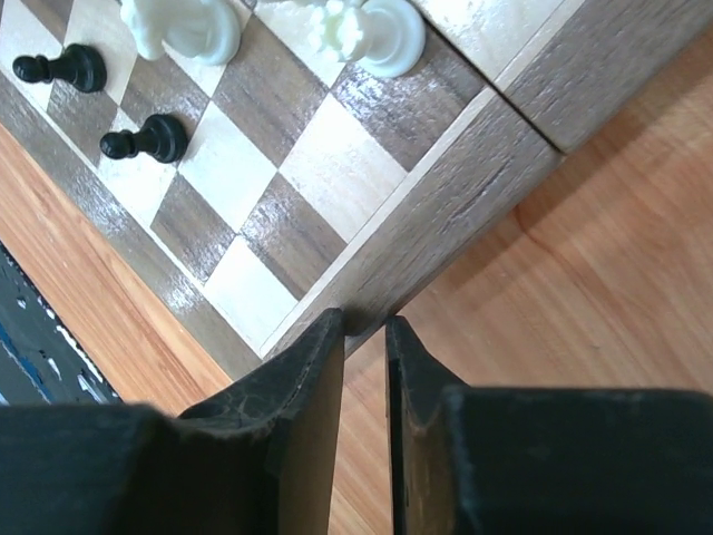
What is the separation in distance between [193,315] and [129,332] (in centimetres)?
9.1

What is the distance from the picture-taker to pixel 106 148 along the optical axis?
6.18 inches

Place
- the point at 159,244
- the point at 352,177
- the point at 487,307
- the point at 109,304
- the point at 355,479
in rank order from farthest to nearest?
the point at 109,304 → the point at 355,479 → the point at 159,244 → the point at 487,307 → the point at 352,177

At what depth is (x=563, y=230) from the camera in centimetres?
13.4

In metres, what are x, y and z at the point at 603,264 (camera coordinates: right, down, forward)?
(0.070, -0.001, 0.132)

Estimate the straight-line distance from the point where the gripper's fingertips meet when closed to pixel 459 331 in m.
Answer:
0.036

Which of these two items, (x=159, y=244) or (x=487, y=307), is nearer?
(x=487, y=307)

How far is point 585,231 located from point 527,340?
4.0cm

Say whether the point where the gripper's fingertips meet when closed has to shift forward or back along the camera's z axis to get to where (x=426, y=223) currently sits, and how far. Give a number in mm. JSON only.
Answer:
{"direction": "back", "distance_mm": 22}

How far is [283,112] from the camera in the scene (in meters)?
0.137

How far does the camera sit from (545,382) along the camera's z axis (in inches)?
6.02

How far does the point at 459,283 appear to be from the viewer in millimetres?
156

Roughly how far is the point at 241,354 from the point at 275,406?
111 mm

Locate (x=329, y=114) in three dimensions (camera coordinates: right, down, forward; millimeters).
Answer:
(-7, -42, 130)

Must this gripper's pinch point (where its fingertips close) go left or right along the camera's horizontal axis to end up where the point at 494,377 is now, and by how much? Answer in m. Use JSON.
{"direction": "right", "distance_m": 0.045}

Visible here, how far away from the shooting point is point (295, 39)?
129 mm

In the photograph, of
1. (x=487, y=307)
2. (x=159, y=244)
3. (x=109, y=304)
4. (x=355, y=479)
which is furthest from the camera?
(x=109, y=304)

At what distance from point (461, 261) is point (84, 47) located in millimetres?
145

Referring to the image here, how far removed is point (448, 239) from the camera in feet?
0.414

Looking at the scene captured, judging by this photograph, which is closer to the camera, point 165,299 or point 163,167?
point 163,167

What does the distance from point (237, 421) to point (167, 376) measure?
20.7 centimetres

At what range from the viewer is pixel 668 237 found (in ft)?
0.399

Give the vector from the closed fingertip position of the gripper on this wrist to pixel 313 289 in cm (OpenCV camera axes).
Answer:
(-1.6, -1.0, 0.5)

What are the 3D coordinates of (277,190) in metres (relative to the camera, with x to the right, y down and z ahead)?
(-0.024, -0.024, 0.147)

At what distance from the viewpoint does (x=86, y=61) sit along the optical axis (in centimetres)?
16.3

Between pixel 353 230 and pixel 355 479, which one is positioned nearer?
pixel 353 230
